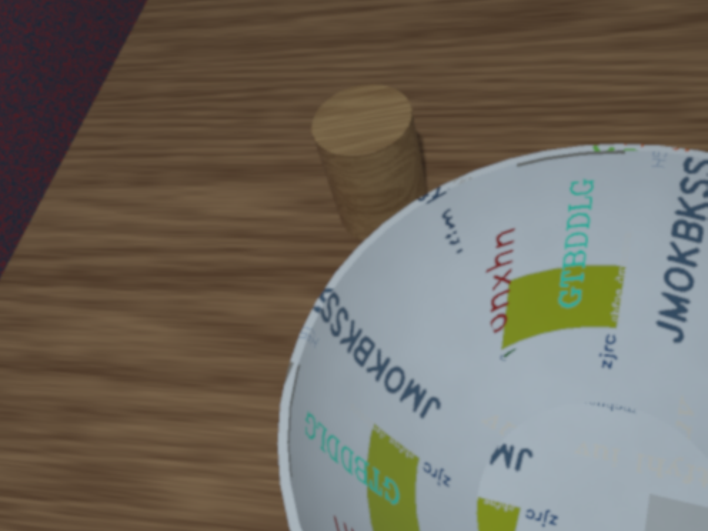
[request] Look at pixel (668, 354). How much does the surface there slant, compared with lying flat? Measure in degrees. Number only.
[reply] 53
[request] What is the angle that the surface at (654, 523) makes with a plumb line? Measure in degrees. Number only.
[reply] 90
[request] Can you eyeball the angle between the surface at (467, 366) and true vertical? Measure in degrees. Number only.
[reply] 34
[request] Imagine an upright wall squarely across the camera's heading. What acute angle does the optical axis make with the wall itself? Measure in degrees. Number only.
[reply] 39
